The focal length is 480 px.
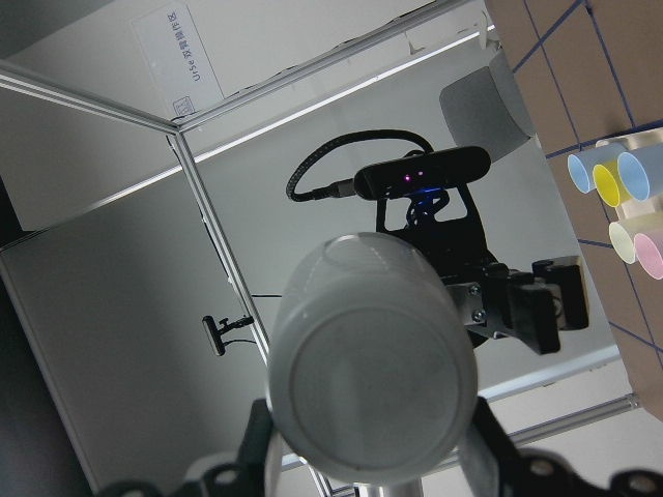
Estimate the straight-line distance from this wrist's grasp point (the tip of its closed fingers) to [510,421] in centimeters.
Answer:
264.0

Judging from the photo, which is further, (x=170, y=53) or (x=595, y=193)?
(x=170, y=53)

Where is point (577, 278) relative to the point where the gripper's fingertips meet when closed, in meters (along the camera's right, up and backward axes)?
(0.094, 0.045, -0.049)

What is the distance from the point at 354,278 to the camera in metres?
0.132

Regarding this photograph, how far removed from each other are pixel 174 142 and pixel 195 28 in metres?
1.465

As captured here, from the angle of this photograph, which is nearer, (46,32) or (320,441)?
(320,441)

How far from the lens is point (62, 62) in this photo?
2.629m

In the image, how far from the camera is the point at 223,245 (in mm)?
1384

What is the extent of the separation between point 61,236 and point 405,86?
2.056 m

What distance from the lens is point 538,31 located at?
101.7cm

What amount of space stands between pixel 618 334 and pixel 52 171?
2.789 m

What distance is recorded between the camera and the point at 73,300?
2.748 m

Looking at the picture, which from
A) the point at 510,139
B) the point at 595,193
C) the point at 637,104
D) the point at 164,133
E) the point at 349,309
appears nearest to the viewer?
the point at 349,309

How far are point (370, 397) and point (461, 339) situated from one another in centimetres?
3.0

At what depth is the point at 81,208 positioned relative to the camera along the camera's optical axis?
2.674 metres

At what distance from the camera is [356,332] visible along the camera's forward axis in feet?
0.426

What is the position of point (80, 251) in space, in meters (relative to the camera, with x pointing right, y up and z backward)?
(-1.425, -0.014, -2.707)

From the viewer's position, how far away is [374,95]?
2441 millimetres

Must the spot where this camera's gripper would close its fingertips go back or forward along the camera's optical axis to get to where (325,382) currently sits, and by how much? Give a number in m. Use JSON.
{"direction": "back", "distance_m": 0.028}

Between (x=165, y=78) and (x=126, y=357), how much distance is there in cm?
156.9

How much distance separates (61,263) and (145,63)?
47.73 inches

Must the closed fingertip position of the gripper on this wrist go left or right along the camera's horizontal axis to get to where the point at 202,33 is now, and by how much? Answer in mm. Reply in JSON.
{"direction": "left", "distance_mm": 699}

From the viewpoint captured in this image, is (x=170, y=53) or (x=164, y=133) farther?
(x=170, y=53)

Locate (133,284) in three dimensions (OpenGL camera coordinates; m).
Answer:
(-1.117, -0.198, -2.685)

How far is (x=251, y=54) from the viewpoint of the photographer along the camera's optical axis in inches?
98.65

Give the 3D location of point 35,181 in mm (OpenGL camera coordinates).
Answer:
(-1671, 376, -2695)

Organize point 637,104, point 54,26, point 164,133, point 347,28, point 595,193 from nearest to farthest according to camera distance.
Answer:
point 637,104, point 595,193, point 164,133, point 347,28, point 54,26
